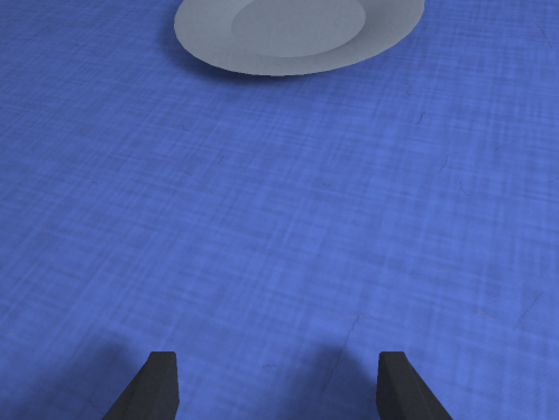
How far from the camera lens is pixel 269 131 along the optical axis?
0.715ft

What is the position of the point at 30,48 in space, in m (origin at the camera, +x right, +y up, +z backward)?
(-0.161, 0.104, -0.294)

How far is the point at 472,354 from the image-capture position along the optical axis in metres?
0.14

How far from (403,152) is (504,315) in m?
0.08

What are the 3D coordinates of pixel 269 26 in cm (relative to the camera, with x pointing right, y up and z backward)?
(-0.6, 11.0, -27.2)

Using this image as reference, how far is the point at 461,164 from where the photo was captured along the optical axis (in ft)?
0.63

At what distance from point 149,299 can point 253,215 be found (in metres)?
0.05

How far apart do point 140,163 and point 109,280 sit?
0.203 feet

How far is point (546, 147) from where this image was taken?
0.19 metres

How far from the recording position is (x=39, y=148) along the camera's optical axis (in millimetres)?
228

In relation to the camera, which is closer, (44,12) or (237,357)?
(237,357)

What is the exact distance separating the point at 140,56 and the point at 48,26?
0.298 feet

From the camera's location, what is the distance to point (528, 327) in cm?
14.6

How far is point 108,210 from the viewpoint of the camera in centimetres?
19.7

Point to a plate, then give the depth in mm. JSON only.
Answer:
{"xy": [299, 12], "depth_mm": 279}

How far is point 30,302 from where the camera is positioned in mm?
172
